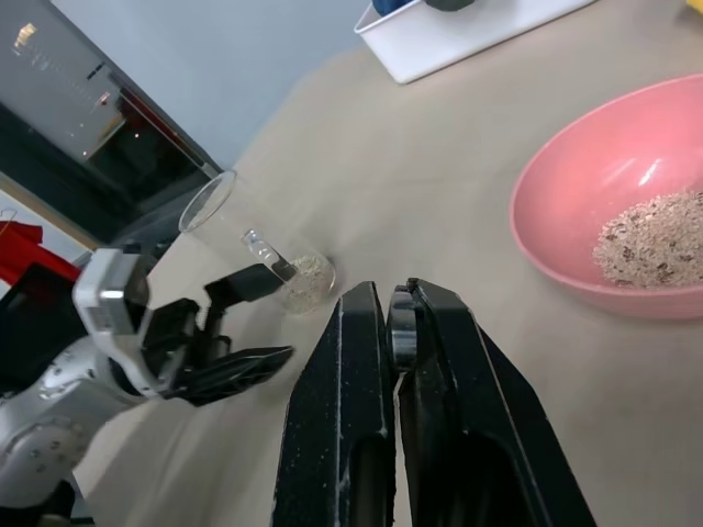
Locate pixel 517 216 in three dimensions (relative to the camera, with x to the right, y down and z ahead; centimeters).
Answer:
(8.5, -2.2, 21.6)

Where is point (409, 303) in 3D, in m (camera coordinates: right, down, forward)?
(0.011, 0.007, 0.077)

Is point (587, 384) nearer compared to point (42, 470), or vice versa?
point (587, 384)

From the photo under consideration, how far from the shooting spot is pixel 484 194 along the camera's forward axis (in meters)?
0.31

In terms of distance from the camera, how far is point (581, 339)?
20.8 cm

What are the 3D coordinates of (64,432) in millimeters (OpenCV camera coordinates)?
(-181, 109, 275)

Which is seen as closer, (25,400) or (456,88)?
(25,400)

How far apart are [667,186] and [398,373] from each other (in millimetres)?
225

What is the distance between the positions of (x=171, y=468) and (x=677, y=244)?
1.195 ft

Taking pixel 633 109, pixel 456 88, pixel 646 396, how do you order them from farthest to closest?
pixel 456 88
pixel 633 109
pixel 646 396

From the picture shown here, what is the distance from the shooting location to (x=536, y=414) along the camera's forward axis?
2.42 inches

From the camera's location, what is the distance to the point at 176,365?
0.28m

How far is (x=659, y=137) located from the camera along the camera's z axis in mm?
224

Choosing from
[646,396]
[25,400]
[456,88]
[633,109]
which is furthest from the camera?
[456,88]

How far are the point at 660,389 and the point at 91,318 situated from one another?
0.918 feet

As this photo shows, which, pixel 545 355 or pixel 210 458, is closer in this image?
pixel 545 355

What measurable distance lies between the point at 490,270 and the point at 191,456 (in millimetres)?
260

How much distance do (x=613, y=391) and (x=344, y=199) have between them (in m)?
0.30

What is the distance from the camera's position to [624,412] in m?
0.18

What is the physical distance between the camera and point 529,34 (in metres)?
0.42

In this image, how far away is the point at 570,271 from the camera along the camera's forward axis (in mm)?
209

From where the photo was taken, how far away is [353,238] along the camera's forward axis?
382 mm

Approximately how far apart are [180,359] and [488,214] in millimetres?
230
